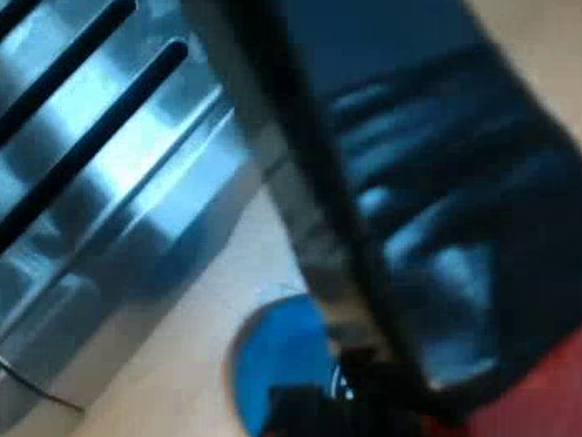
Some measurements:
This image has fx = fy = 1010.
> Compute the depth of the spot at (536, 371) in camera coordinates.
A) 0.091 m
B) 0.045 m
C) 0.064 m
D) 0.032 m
A)
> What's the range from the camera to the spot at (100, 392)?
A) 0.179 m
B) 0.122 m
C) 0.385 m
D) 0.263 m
D)
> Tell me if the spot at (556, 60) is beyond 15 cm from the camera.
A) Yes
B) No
A)
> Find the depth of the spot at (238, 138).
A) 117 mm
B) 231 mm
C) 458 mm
B)
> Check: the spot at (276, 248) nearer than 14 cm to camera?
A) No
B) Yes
A)
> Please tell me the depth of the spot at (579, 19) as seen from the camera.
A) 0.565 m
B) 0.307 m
B)
